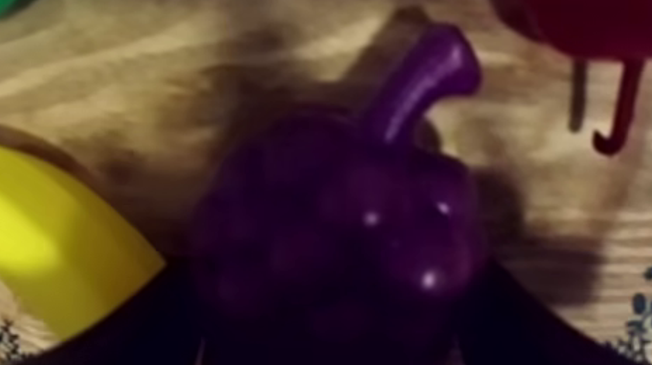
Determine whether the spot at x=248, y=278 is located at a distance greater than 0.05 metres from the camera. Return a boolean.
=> True
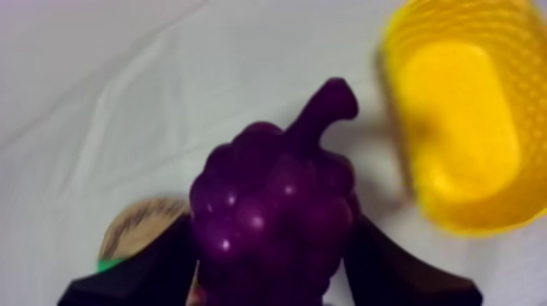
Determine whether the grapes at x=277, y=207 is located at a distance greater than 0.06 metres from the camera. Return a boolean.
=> True
